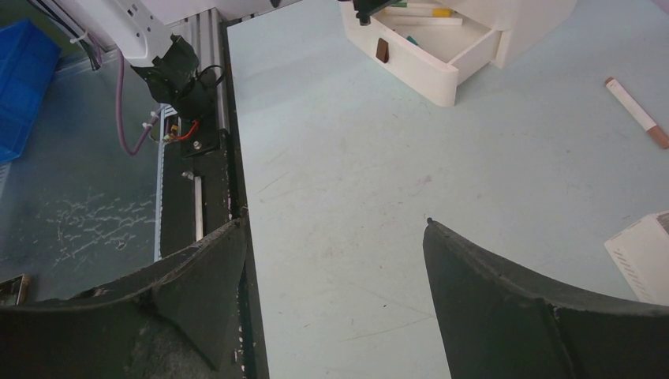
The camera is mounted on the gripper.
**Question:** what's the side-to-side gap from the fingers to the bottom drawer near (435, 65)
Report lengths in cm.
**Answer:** 13.9 centimeters right

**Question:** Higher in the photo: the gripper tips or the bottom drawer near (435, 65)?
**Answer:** the bottom drawer near (435, 65)

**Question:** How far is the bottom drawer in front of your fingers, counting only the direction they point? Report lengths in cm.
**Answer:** about 34.8 centimeters

